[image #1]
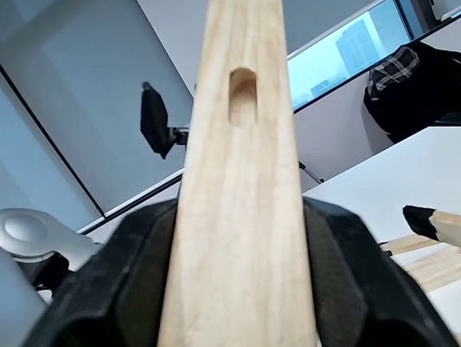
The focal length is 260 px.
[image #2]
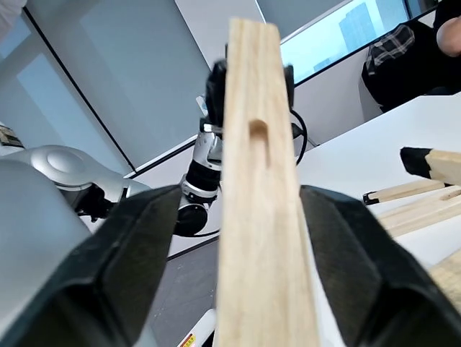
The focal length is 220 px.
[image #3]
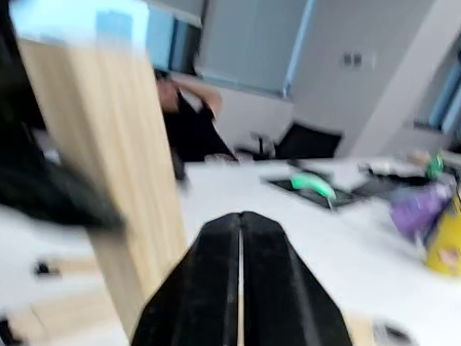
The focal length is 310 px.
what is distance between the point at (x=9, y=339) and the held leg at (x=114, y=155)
About 20 centimetres

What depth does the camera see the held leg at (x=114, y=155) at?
About 11 centimetres

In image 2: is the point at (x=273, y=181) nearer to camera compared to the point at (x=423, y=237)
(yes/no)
Yes

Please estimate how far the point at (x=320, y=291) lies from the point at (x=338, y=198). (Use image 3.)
About 65 centimetres

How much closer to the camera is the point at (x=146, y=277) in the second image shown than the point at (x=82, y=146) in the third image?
4 centimetres

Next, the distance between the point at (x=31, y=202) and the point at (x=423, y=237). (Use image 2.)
About 43 centimetres

